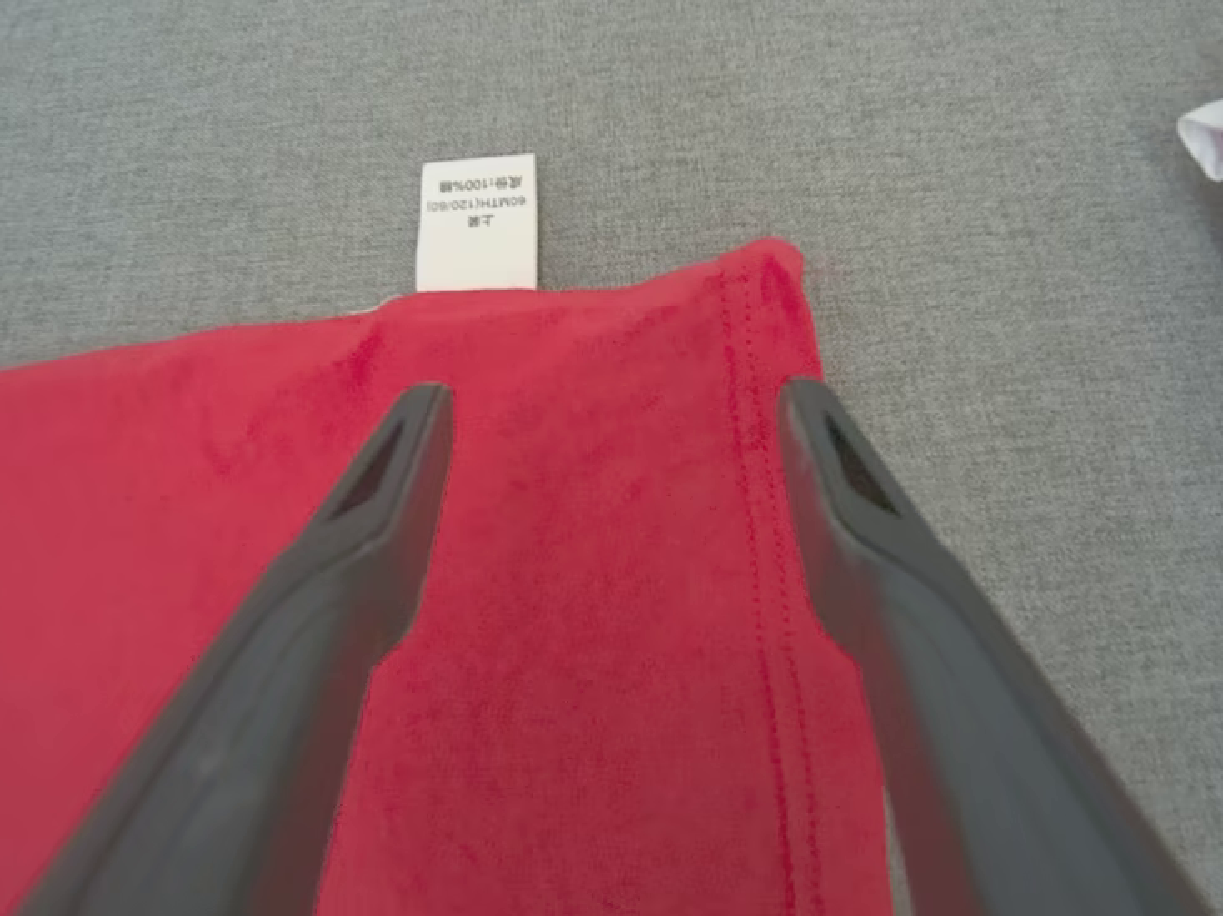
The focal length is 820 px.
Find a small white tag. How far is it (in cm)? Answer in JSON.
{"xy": [474, 192], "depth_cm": 18.2}
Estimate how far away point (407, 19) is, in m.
0.206
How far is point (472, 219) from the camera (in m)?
0.179
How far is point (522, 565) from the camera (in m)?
0.155
